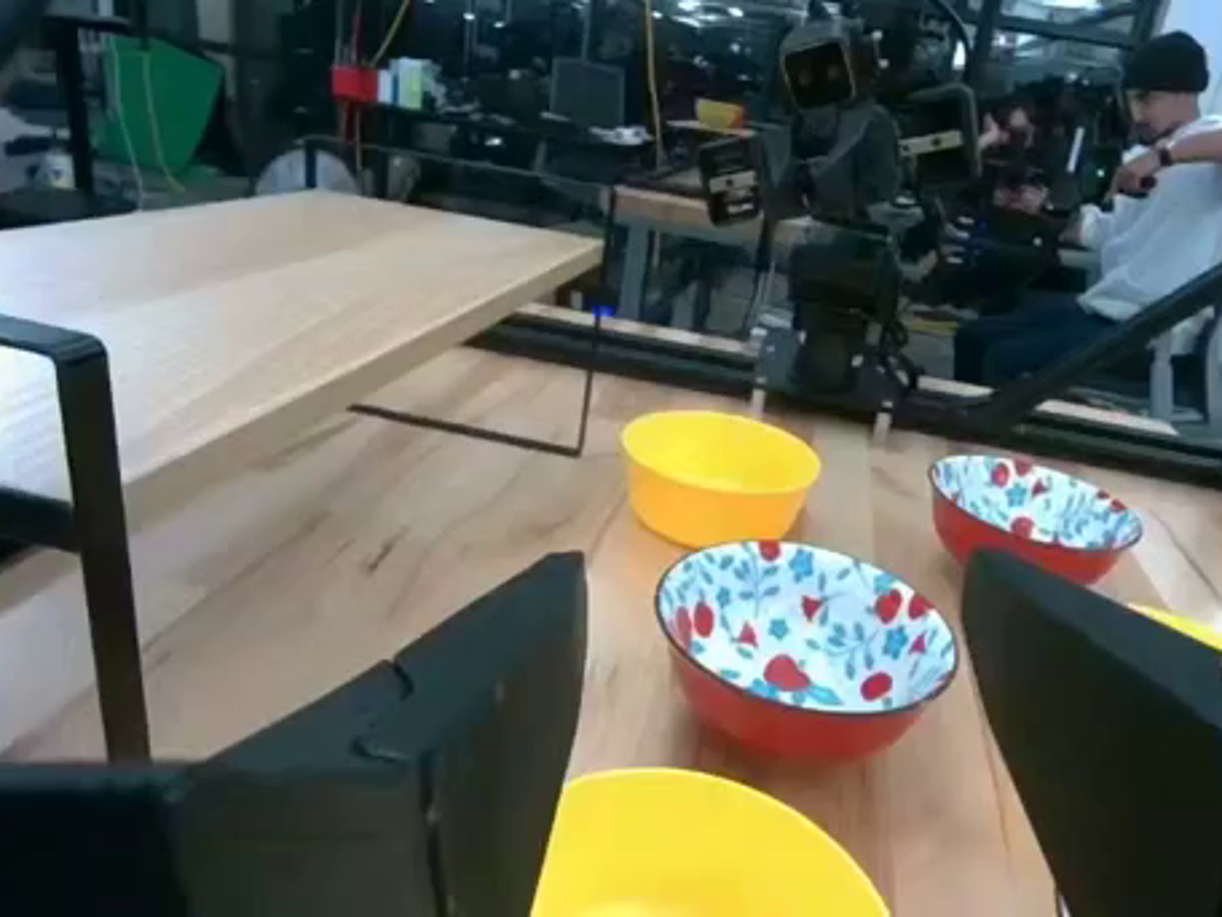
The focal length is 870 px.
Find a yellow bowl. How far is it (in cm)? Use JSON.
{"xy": [757, 462], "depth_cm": 56.7}
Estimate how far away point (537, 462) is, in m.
0.574
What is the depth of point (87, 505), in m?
0.174
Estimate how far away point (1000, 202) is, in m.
2.426
